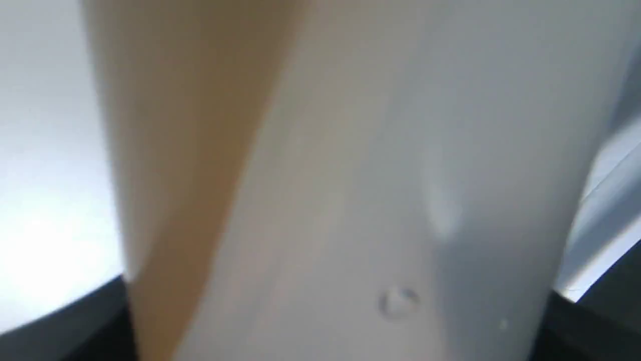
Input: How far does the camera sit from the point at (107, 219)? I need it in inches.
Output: approx. 17.7 in
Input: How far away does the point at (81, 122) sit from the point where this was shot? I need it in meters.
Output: approx. 0.358 m
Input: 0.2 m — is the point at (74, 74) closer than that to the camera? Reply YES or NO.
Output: NO
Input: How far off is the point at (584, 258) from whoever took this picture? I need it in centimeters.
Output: approx. 120.9 cm
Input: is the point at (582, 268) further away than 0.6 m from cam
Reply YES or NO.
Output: YES
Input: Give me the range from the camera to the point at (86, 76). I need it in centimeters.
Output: approx. 34.1 cm
